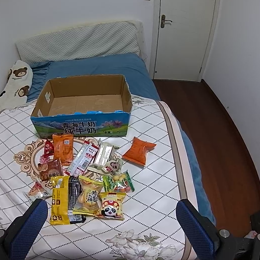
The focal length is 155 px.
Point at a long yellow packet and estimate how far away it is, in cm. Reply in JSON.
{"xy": [59, 202], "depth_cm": 30.2}
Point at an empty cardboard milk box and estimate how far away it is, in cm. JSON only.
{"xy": [80, 126], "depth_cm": 35.1}
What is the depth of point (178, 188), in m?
0.312
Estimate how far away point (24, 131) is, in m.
0.398
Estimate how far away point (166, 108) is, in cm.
47.8
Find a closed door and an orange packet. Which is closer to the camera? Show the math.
Closed door: at (183, 31), depth ≈ 107.3 cm
Orange packet: at (138, 151), depth ≈ 35.1 cm
Depths: 35.1 < 107.3
Closer to the camera: orange packet
